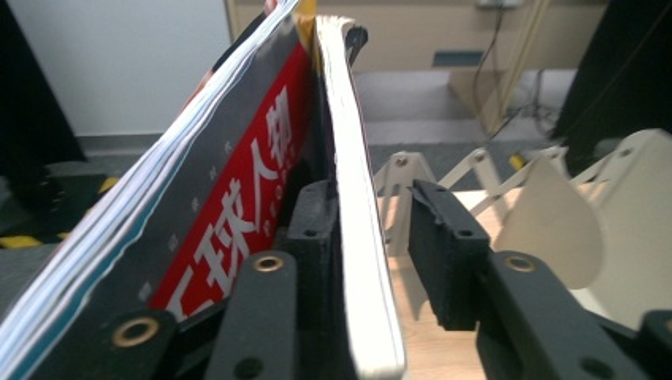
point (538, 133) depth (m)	1.787
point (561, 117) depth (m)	1.407
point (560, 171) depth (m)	0.274
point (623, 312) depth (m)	0.326
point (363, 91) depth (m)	2.046
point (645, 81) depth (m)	1.184
